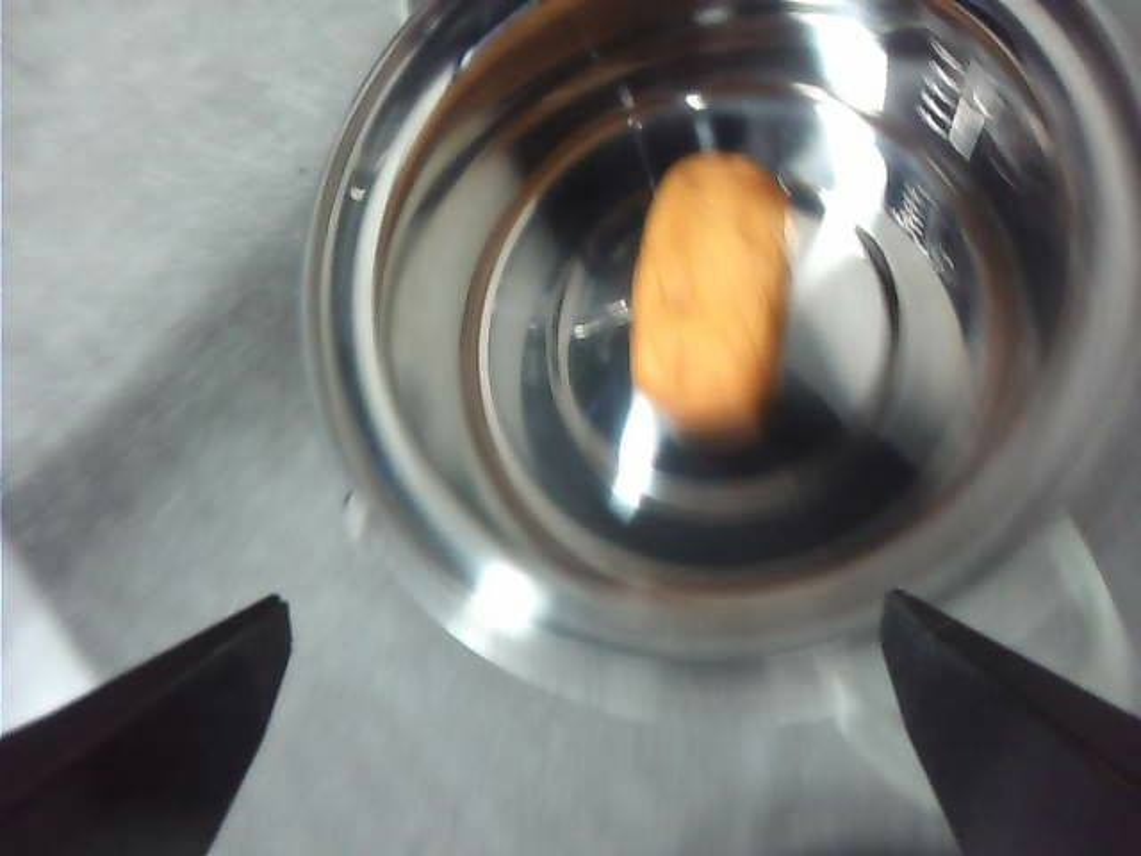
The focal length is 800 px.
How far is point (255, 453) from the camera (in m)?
0.398
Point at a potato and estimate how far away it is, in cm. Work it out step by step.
Location: (714, 295)
Endpoints: (706, 437), (715, 152)
Size in pixels = sqrt((715 - 706)^2 + (437 - 152)^2) = 285 px
Physical size ≈ 9.8 cm
Depth = focal length * physical size / size in pixels = 800 * 9.8 / 285 = 27.5 cm
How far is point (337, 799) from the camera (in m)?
0.353
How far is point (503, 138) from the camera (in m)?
0.272
